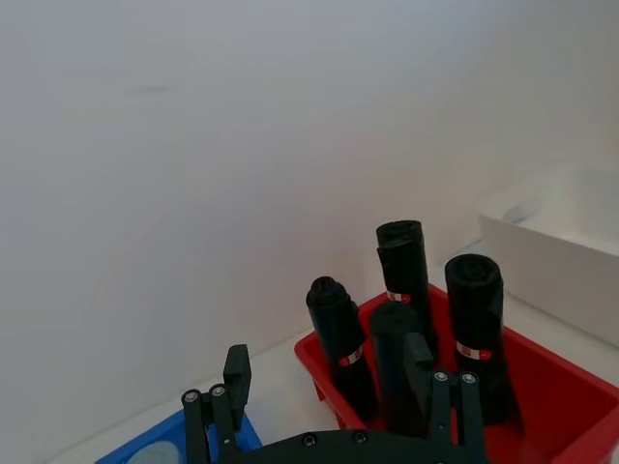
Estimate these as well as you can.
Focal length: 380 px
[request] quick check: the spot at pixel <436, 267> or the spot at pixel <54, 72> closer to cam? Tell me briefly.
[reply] Going with the spot at pixel <54, 72>.
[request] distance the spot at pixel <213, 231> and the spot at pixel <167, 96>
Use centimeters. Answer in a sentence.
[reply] My estimate is 15.5 cm.
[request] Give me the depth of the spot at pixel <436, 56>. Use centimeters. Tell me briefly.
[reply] Close to 50.2 cm.
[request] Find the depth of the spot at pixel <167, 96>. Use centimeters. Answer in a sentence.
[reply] The camera is 39.1 cm from the spot at pixel <167, 96>.
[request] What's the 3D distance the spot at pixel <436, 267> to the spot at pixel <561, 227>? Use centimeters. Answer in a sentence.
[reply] I get 19.1 cm.
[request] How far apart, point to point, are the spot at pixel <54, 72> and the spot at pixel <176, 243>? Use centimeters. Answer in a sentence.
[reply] I get 20.1 cm.
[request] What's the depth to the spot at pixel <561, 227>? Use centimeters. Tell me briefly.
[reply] 56.6 cm, roughly.
